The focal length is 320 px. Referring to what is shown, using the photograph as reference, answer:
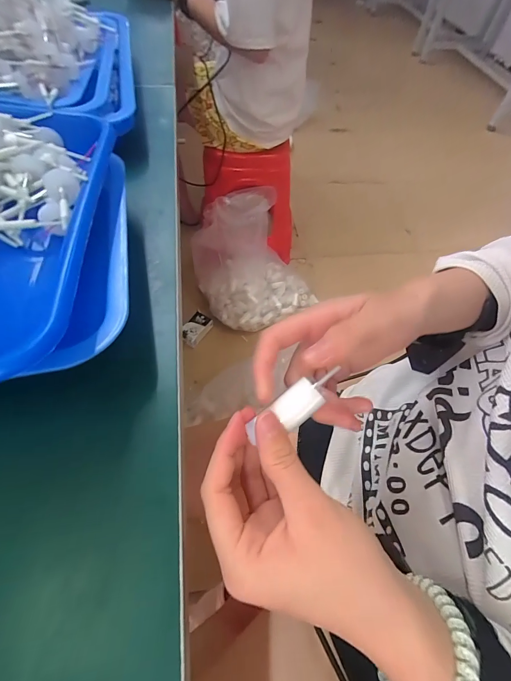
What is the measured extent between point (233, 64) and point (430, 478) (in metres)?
0.916

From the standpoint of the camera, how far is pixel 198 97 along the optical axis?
2.679 ft

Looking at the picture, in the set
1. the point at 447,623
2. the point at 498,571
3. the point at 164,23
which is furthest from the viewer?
the point at 164,23

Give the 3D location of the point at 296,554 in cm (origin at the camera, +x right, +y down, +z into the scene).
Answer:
(2.0, 10.0, 15.7)

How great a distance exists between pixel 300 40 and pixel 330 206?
0.955 meters

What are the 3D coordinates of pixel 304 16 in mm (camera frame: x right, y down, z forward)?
(112, -736, 687)

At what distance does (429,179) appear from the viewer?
71.47 inches

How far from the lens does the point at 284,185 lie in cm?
102.5

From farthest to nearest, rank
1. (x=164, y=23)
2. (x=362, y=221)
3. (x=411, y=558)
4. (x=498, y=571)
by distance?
(x=362, y=221) → (x=164, y=23) → (x=411, y=558) → (x=498, y=571)

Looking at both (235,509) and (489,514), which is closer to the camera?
(235,509)

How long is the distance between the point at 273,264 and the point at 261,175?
0.295 metres

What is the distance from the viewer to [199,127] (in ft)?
2.914

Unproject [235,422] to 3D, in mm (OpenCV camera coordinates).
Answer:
(-11, 46, 187)

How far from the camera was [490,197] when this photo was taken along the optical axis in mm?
1844

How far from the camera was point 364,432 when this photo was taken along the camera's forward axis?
354 mm

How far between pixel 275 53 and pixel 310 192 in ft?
2.889

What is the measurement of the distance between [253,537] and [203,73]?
1.048 meters

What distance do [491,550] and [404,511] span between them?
7.5cm

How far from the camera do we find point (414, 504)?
10.81 inches

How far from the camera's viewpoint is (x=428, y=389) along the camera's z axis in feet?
0.983

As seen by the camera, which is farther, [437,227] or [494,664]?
[437,227]

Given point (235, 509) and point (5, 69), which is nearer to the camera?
point (235, 509)

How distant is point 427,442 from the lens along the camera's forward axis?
0.282 meters
